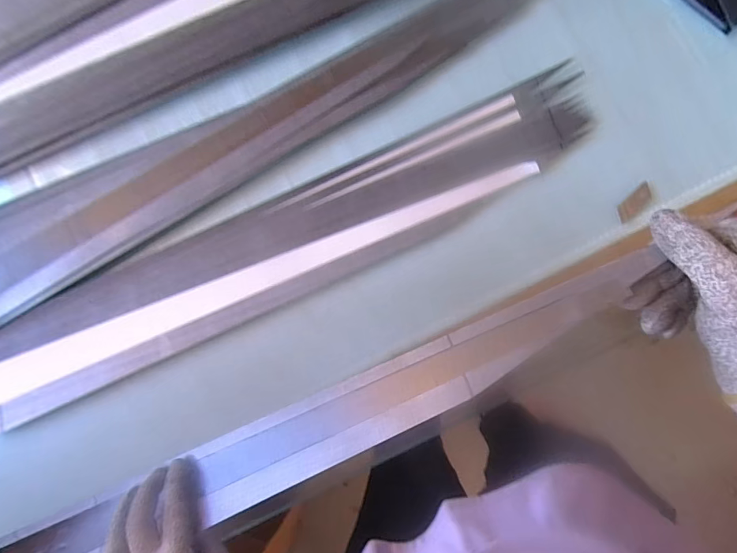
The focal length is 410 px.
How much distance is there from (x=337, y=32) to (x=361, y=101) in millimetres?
98

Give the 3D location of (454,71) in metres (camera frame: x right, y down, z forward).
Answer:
(0.101, -0.241, 0.486)

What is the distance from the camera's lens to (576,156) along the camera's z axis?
1.474ft

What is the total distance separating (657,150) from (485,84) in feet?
0.660

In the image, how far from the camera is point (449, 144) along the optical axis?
18.41 inches

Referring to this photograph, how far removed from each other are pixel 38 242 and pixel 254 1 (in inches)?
15.79

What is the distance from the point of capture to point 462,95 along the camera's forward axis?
48.7 cm

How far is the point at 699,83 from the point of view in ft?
1.446

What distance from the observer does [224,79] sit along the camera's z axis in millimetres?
527

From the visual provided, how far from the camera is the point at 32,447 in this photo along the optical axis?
0.558 metres

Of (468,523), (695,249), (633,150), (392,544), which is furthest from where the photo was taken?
(633,150)

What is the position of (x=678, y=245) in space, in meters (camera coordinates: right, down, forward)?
(0.181, -0.018, 0.238)

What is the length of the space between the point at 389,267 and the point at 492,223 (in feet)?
0.403

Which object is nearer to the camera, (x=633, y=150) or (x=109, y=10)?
(x=633, y=150)

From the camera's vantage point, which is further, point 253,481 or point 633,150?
point 633,150

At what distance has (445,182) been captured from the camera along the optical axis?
1.521 feet

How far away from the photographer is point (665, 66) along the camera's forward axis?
44.4 cm

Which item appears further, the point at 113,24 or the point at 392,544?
the point at 113,24

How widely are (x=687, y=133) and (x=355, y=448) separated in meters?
0.474

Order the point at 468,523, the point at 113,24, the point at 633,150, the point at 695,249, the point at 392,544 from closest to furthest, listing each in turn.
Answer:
the point at 695,249, the point at 468,523, the point at 392,544, the point at 633,150, the point at 113,24

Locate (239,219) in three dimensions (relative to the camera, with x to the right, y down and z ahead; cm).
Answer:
(-14.6, -6.5, 47.5)

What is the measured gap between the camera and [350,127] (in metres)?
0.499

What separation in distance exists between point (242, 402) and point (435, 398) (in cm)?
31.9
